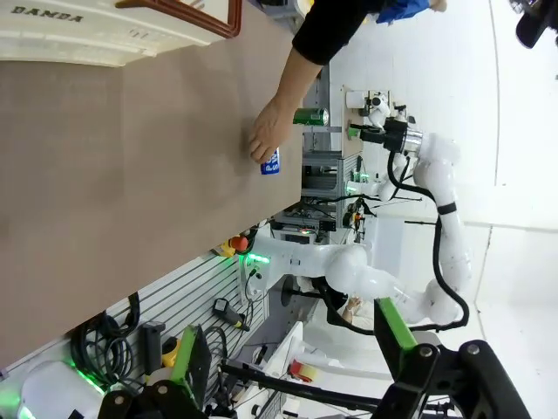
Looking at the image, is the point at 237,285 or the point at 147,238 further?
the point at 237,285

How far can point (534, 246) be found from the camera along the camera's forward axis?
3526 mm

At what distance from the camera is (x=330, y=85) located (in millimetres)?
4273

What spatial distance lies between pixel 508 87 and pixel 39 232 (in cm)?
468.5

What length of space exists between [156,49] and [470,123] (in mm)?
4313

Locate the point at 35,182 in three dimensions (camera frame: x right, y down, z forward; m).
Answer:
(-0.294, -0.052, 0.285)

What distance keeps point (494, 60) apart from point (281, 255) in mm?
4112

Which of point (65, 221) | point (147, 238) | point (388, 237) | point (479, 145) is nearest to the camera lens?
point (65, 221)

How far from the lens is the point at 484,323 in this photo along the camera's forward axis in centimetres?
338.3

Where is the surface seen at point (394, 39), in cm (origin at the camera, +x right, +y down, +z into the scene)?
(148.9, -255.9, 363.4)

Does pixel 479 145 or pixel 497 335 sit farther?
pixel 479 145

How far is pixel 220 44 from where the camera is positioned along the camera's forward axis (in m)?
0.580

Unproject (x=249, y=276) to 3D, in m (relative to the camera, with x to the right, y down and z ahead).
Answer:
(-0.133, 0.183, 1.144)

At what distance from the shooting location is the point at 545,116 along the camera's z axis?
299.6 cm

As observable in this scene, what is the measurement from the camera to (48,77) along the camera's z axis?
0.268m

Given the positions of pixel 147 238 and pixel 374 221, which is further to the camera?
pixel 374 221

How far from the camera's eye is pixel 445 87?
3.558 meters

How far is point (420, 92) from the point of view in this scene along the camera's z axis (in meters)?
3.731

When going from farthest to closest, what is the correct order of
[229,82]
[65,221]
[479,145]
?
[479,145]
[229,82]
[65,221]

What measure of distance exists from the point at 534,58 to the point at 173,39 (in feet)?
15.457

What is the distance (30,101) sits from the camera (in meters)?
0.255

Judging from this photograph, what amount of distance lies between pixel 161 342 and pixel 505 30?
4.858 m

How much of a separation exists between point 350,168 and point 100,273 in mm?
2836
